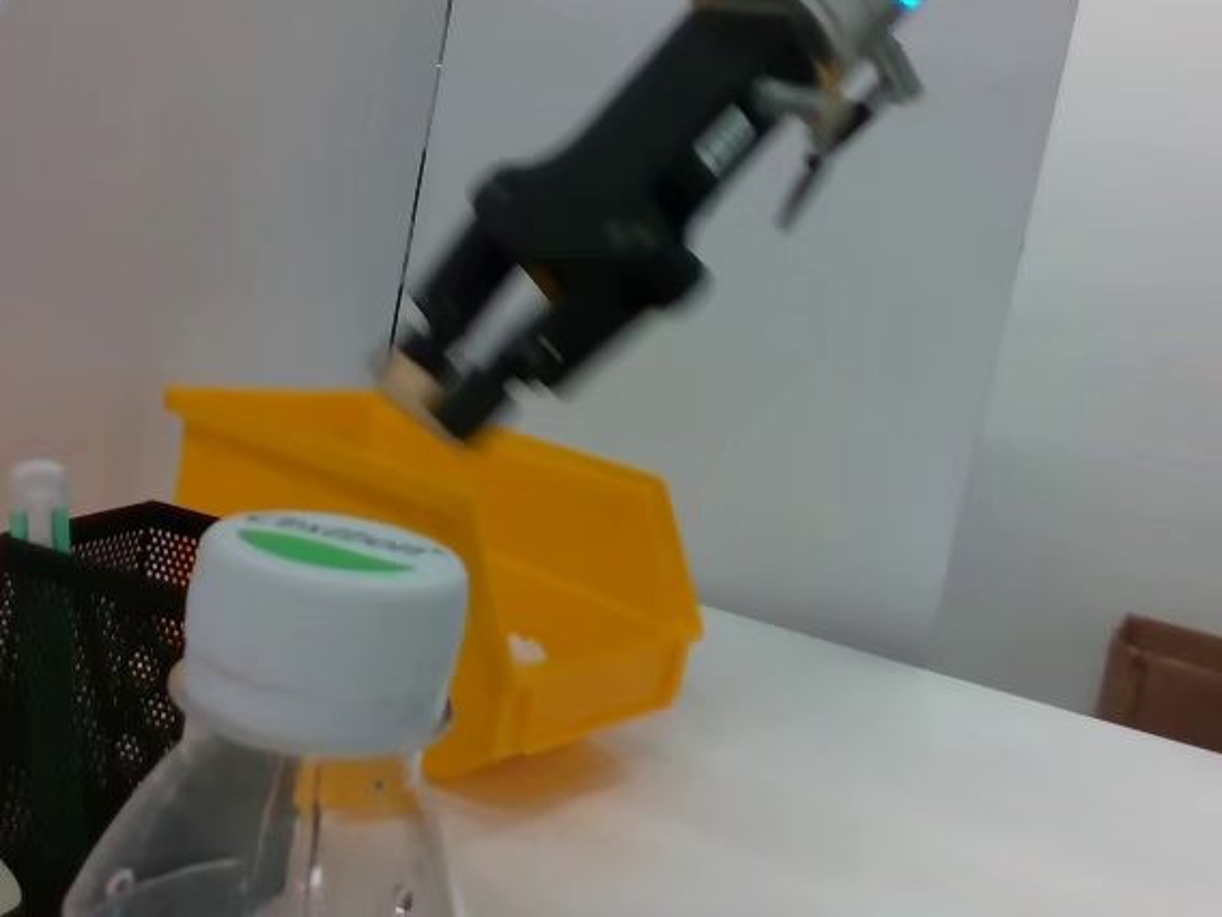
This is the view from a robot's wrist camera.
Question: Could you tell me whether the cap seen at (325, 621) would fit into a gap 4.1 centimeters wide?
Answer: Yes

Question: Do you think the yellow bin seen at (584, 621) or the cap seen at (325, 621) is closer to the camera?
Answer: cap

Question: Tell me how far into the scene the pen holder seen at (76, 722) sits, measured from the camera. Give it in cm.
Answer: 36.3

